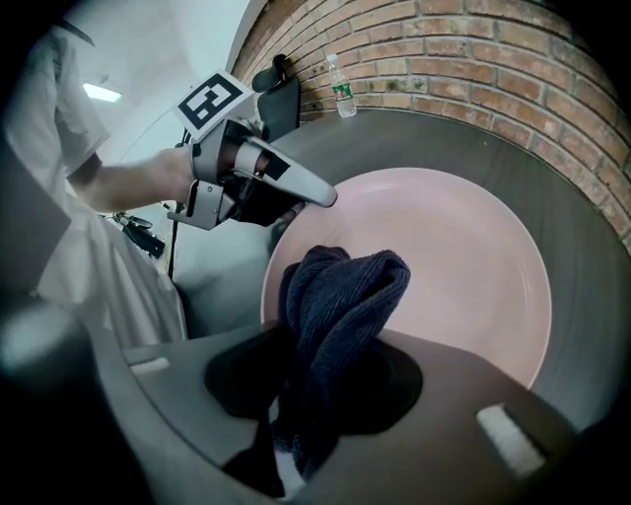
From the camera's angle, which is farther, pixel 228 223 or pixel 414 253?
pixel 228 223

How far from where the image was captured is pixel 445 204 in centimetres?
12.7

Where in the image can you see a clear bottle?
(339, 100)

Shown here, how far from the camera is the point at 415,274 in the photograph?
11.8 cm

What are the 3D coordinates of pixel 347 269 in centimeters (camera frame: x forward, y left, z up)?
(7.6, -1.7, -1.2)

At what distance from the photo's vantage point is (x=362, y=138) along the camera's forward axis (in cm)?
29.7

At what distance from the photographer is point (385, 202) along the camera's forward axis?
0.158 m

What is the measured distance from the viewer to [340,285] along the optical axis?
7.1 cm

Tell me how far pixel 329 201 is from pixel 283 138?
1.811 feet

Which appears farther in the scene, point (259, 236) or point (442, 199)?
point (259, 236)

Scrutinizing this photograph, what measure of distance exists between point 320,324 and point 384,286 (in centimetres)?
3.7

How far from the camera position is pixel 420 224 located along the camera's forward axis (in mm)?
137

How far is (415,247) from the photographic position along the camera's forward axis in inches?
5.10

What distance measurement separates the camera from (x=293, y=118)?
0.616 metres

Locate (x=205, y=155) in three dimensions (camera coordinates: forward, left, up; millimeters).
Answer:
(91, 86, 72)

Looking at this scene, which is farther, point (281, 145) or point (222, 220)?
point (281, 145)

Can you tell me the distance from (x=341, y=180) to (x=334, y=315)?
21.7cm

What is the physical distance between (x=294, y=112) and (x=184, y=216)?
2.589ft

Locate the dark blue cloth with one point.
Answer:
(339, 291)
